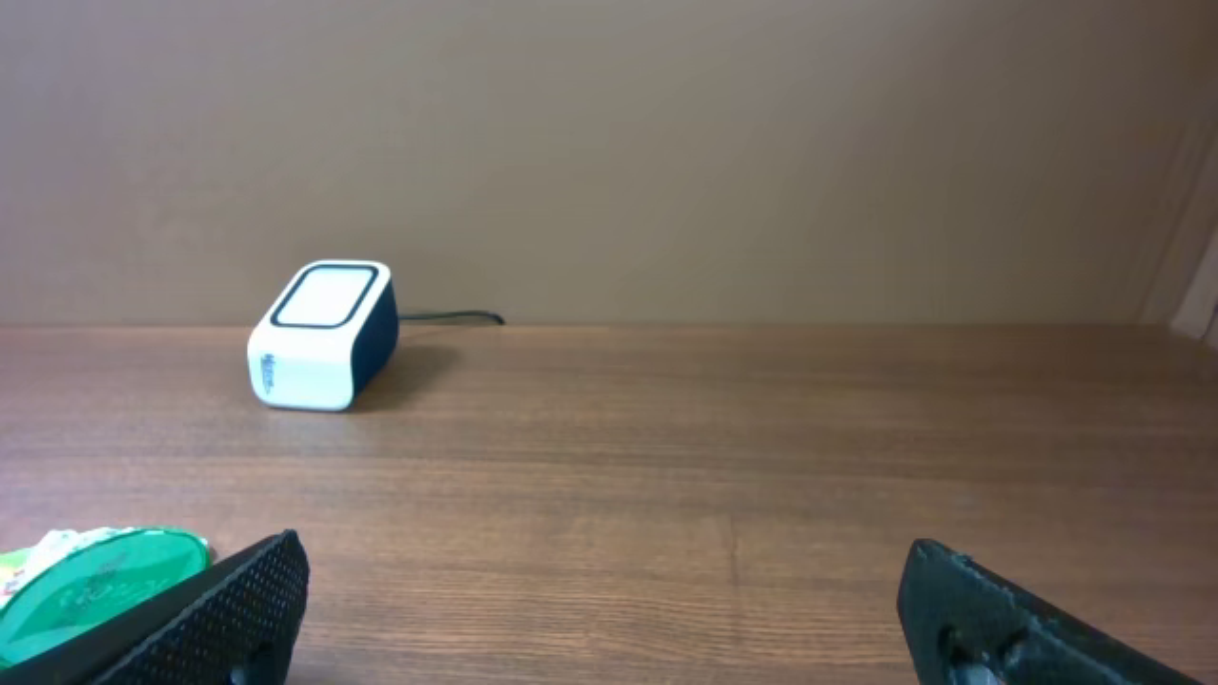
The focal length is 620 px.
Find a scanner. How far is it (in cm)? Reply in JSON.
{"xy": [324, 333], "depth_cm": 48.2}
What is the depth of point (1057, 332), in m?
0.60
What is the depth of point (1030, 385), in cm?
51.4
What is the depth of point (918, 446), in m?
0.44
